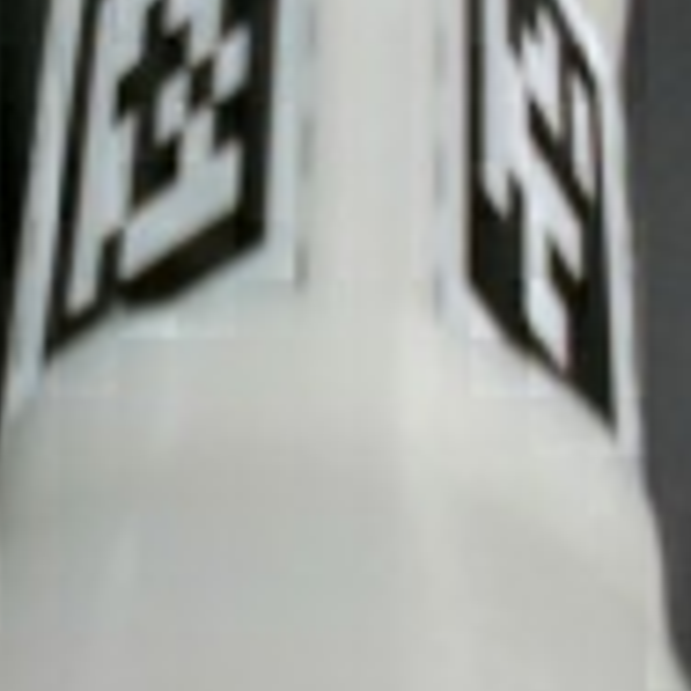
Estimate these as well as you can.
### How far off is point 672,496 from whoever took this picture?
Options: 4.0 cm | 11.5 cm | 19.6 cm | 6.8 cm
11.5 cm

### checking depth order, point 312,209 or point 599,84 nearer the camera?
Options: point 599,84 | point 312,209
point 312,209

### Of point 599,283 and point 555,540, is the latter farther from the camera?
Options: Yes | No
No

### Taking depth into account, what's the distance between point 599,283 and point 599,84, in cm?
1.1 cm

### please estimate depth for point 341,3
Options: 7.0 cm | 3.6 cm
7.0 cm

